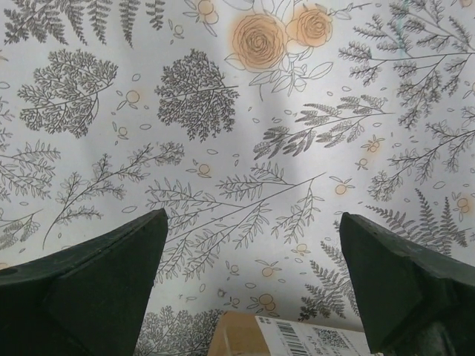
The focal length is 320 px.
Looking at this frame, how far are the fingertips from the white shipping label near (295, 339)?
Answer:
around 4.6 inches
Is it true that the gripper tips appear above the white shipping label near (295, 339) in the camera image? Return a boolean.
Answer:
true
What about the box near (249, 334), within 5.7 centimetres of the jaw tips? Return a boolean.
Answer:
false
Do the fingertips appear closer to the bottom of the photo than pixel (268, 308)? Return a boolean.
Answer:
false
